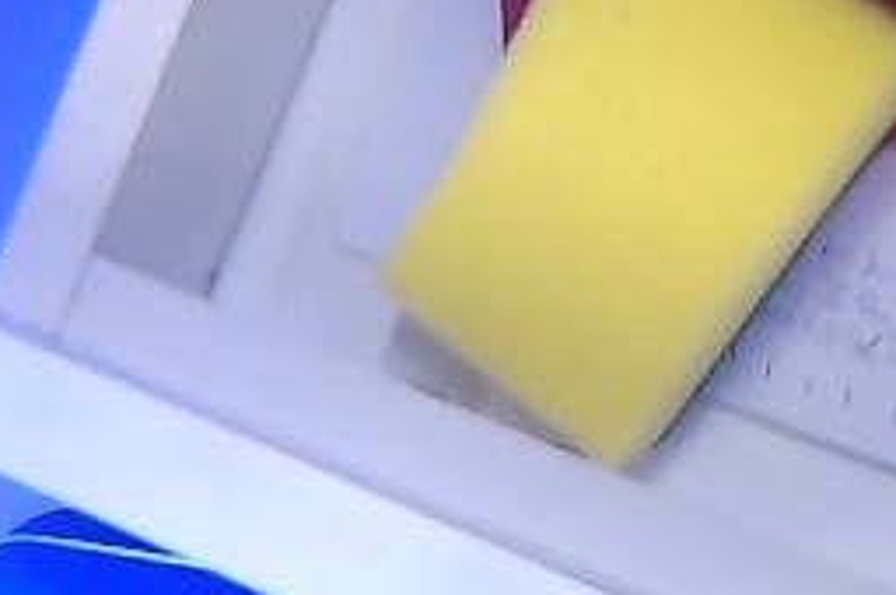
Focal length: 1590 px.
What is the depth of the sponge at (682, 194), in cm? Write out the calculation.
Actual size: about 6.8 cm
Opposite edges: (503, 75), (785, 263)
Apparent size = sqrt((785 - 503)^2 + (263 - 75)^2) = 339 px
Distance from the camera = focal length * actual size / apparent size = 1590 * 6.8 / 339 = 31.9 cm
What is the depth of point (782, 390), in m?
0.348
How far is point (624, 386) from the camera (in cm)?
32.5
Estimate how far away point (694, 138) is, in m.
0.308
